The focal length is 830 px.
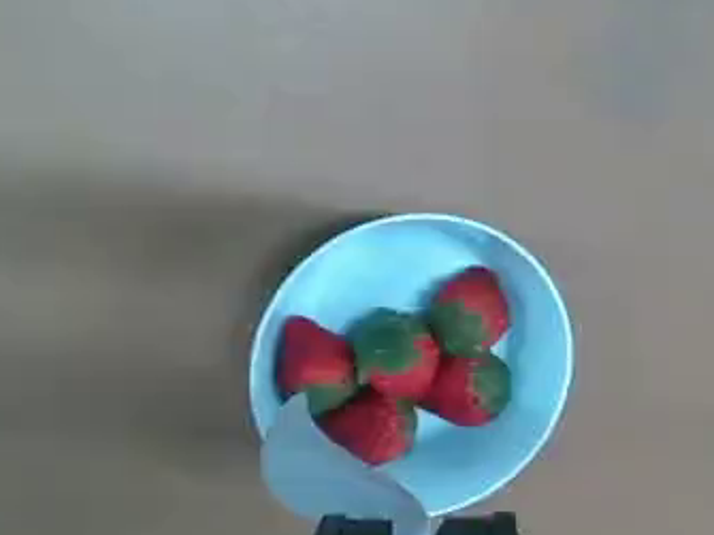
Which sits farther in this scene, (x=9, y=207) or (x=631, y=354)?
(x=631, y=354)

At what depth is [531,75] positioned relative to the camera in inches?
12.95

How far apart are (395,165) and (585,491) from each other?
7.09 inches

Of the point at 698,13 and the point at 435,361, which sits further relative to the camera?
the point at 698,13

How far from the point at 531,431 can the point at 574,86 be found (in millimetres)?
141

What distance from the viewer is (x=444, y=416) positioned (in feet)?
1.067

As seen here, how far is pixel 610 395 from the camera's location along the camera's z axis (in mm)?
368

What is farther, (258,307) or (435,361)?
(258,307)

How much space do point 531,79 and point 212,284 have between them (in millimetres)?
150

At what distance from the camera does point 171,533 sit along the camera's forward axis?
34.9 cm

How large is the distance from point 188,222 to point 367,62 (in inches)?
3.56

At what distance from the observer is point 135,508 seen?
34.4cm

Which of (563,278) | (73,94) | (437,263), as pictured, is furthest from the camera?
(563,278)

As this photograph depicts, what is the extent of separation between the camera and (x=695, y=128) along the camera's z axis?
1.133 ft

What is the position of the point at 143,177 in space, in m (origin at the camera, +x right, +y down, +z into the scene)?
(-0.076, -0.032, 0.315)

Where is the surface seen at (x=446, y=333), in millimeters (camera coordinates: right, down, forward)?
(34, 25, 310)

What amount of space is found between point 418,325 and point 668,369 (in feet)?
0.454

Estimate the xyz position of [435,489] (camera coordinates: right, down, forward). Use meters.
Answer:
(0.031, 0.088, 0.322)

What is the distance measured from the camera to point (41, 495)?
0.337m

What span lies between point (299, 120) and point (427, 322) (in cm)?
9.1

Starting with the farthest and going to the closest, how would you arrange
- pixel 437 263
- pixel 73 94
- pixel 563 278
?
pixel 563 278 → pixel 437 263 → pixel 73 94

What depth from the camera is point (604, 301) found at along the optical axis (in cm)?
35.7

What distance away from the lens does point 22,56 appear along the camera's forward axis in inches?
11.83
